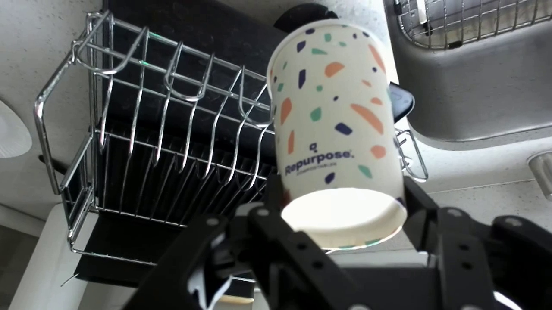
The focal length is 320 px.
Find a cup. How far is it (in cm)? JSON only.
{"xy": [340, 171], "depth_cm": 13.3}
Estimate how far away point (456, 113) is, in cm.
52.6
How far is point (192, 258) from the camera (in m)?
0.095
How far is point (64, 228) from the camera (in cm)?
70.9
